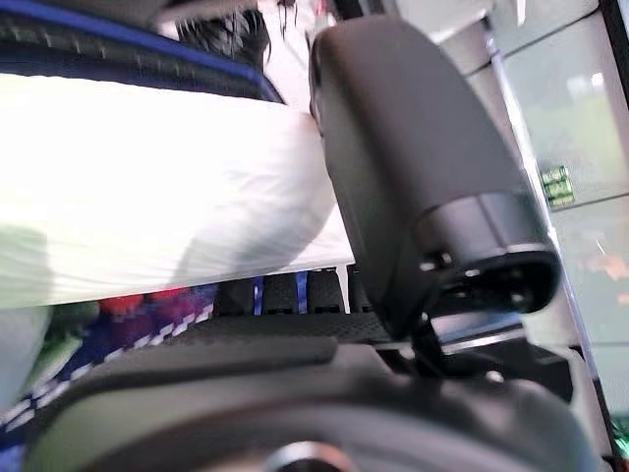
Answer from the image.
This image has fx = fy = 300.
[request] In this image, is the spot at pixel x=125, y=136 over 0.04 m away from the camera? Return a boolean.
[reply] true
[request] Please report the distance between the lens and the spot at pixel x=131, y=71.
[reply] The spot at pixel x=131, y=71 has a depth from the camera of 0.279 m.
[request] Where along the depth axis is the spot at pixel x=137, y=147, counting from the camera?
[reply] From the viewpoint of this photo, the spot at pixel x=137, y=147 is 0.096 m away.
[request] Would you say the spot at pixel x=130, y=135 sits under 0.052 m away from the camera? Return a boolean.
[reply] false
